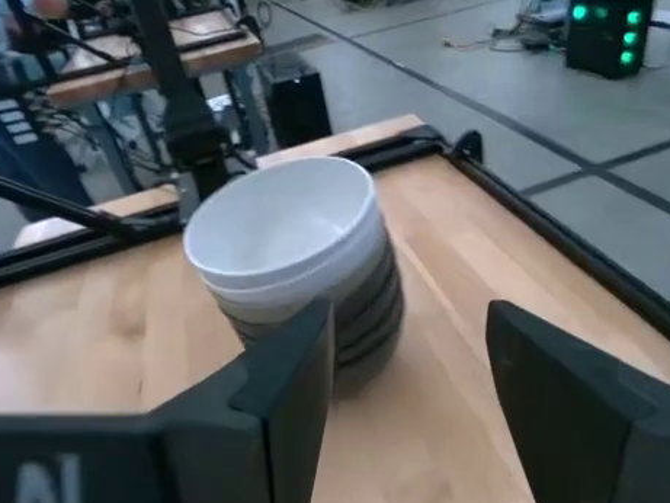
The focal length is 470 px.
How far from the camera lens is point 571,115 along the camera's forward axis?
2.856 metres

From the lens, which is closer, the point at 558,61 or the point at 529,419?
the point at 529,419

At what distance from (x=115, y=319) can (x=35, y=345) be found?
9.4 centimetres

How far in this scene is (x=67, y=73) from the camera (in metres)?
1.802

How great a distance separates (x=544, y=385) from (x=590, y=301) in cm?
44.4

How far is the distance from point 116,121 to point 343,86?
2226mm

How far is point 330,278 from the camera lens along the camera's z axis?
1.059 feet

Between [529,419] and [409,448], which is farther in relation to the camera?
[409,448]

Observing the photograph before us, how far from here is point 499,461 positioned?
353 mm

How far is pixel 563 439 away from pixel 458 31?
17.528 feet

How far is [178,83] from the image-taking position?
2.126 feet

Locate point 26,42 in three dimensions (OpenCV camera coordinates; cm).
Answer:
(-115.9, -78.7, 180.6)

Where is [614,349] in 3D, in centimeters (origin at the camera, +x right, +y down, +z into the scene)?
(25.4, 8.9, 40.9)

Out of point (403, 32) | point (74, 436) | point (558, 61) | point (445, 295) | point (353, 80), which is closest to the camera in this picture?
point (74, 436)

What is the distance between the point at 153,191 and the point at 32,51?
55.88 inches

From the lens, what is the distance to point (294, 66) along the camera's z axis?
2.498 meters

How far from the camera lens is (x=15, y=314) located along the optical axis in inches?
25.13

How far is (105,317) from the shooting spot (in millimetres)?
595

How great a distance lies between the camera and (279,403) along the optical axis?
6.6cm

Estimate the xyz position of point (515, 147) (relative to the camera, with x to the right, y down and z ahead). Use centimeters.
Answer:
(105.7, -60.8, 267.0)

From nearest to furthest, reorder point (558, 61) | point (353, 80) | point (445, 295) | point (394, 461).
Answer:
point (394, 461)
point (445, 295)
point (558, 61)
point (353, 80)

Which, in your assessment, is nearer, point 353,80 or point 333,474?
point 333,474

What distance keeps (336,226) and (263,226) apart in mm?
65
